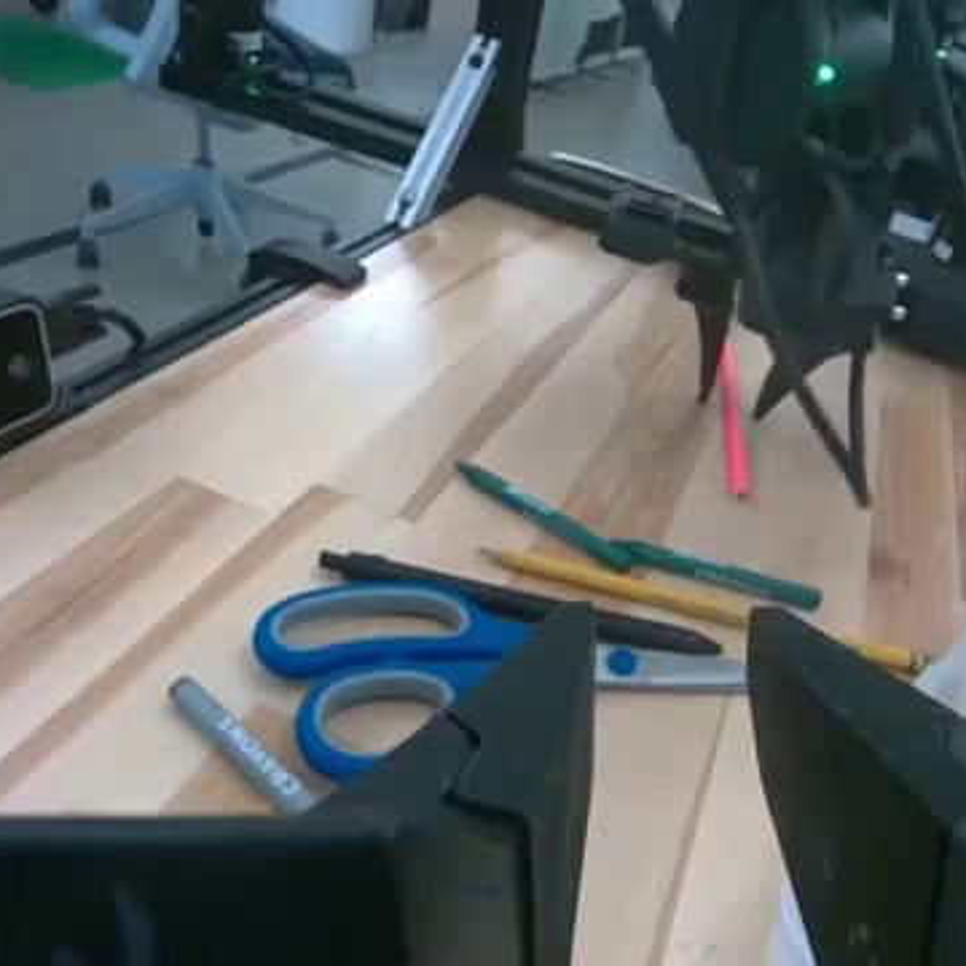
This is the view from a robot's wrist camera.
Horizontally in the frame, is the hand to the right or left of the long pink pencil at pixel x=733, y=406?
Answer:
left
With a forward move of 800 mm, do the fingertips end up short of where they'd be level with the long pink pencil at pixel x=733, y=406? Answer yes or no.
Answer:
no
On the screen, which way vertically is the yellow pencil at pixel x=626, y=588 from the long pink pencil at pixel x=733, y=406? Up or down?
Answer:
down
